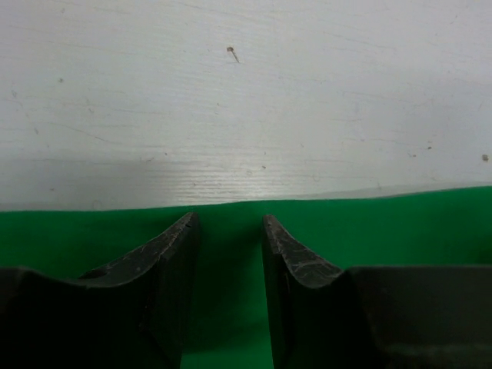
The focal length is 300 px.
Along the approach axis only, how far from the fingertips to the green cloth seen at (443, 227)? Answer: 0.025 meters.
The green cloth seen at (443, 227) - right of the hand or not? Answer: Yes.
